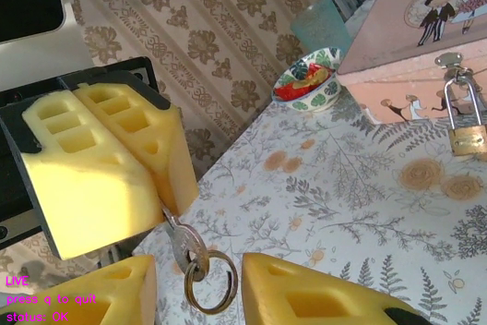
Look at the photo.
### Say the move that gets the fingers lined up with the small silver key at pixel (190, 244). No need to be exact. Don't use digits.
two millimetres left, nine millimetres up

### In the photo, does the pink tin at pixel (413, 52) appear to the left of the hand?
no

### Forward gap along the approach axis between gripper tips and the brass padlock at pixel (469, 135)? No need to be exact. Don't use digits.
two hundred twenty millimetres

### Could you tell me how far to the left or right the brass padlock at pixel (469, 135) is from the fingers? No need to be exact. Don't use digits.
two hundred forty-nine millimetres right

